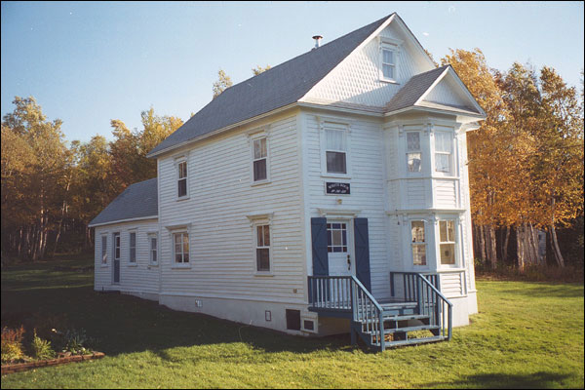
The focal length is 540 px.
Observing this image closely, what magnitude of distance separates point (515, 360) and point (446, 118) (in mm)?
7298

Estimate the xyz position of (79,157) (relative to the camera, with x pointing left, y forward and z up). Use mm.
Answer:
(17884, 45719, 3151)

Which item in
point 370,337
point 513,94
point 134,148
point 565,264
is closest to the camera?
point 370,337

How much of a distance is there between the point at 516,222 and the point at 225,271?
1703cm

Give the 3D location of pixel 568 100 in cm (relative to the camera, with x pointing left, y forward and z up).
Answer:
(-1386, 2731, 472)

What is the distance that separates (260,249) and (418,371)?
6595mm

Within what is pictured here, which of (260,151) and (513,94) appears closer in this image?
(260,151)

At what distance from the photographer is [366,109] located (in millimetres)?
15523

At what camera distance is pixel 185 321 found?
54.9ft

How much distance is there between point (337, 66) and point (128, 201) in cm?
1502

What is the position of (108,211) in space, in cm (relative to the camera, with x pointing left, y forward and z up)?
(922, 2733, -81)

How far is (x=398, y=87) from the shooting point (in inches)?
671

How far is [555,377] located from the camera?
33.2 ft

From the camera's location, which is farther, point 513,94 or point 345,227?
point 513,94

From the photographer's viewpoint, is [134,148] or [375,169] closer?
[375,169]

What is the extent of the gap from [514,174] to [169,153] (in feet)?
55.1

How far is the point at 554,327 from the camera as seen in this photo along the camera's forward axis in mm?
14211

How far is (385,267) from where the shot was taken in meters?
15.8

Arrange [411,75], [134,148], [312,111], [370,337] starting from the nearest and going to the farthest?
1. [370,337]
2. [312,111]
3. [411,75]
4. [134,148]

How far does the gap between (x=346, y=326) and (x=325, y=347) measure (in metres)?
1.65

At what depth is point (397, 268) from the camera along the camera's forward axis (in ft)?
51.5

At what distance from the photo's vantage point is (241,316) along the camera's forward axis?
1656cm

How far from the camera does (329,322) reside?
14.0m
